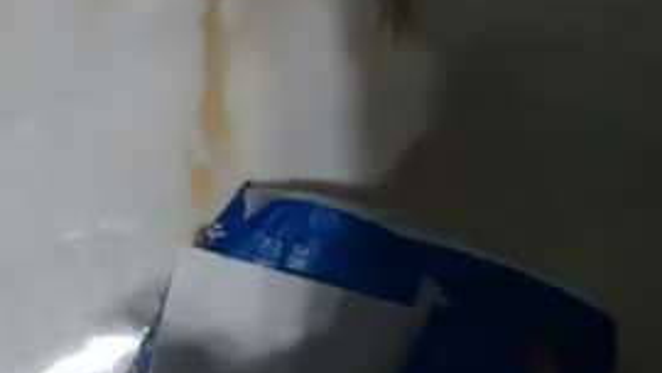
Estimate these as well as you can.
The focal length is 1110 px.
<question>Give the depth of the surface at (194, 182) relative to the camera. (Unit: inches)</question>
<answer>~11.9 inches</answer>
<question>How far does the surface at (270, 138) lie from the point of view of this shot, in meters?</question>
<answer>~0.304 meters</answer>
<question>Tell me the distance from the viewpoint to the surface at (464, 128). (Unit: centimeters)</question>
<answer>~30.9 centimeters</answer>
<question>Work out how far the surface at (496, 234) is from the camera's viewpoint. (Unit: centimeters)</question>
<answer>~30.9 centimeters</answer>
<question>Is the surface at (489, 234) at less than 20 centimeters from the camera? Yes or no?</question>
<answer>No</answer>
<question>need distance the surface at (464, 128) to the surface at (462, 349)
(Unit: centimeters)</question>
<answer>~7.1 centimeters</answer>
